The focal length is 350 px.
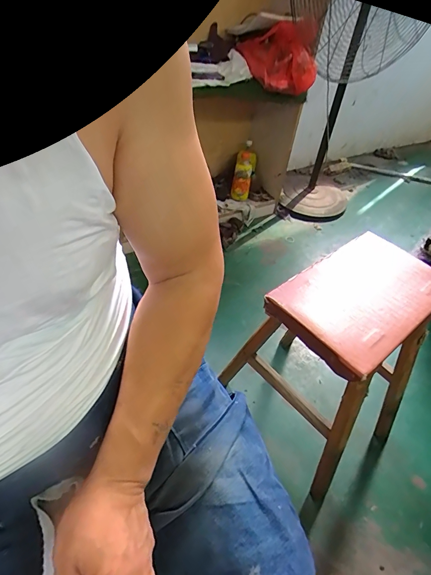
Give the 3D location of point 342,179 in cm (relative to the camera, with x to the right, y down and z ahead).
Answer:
(80.5, -68.6, 223.1)

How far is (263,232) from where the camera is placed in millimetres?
1743

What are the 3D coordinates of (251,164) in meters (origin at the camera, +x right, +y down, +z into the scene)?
(0.180, -0.605, 1.736)

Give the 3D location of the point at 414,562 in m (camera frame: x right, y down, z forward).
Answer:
(0.460, 0.635, 0.815)

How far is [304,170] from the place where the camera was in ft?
7.352

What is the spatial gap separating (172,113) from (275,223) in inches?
62.50

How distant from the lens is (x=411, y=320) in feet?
2.128

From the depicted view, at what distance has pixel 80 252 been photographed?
0.812 ft

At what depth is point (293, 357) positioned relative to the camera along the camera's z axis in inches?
46.44

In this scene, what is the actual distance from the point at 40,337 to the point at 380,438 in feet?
3.464

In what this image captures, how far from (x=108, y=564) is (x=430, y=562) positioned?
89.8 cm

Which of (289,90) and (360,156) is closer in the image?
(289,90)

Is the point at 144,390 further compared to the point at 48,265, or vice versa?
the point at 144,390

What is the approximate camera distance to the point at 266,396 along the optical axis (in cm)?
103.9

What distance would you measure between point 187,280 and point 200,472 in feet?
0.709

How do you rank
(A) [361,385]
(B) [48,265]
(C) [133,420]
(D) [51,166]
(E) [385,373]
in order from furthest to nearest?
(E) [385,373]
(A) [361,385]
(C) [133,420]
(B) [48,265]
(D) [51,166]

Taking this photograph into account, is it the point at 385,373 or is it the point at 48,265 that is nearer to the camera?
the point at 48,265

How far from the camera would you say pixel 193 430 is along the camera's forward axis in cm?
41.3

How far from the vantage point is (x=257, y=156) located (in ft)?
5.761

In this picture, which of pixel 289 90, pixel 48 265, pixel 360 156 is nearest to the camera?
pixel 48 265

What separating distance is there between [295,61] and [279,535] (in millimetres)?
1393

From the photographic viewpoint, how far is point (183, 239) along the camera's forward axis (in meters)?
0.331

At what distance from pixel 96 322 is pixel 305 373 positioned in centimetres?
94.0
